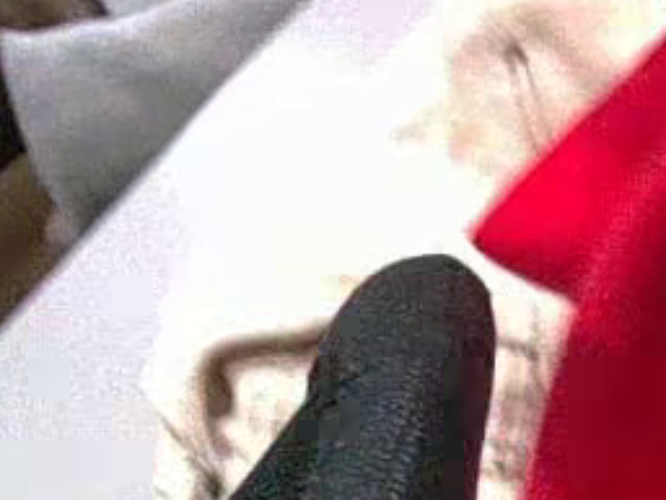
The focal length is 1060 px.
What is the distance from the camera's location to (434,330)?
84mm

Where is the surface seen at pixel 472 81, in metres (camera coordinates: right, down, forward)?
(0.047, -0.056, 0.349)

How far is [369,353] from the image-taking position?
0.081 m

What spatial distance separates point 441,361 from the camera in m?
0.081

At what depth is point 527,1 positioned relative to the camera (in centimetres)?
32.1

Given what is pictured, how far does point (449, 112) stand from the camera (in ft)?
1.183

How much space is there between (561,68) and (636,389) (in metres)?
0.237

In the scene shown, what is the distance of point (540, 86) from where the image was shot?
1.055 feet

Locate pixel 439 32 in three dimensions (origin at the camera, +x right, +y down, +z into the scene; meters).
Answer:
(0.038, -0.078, 0.374)

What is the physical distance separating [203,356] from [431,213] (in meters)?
0.084

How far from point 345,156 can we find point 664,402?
295 millimetres

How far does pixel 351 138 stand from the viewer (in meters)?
0.385

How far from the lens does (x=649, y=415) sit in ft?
0.297

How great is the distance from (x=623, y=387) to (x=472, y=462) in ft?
0.070

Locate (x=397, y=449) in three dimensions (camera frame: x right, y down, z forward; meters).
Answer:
(0.004, 0.013, 0.069)

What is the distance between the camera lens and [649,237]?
0.087 metres
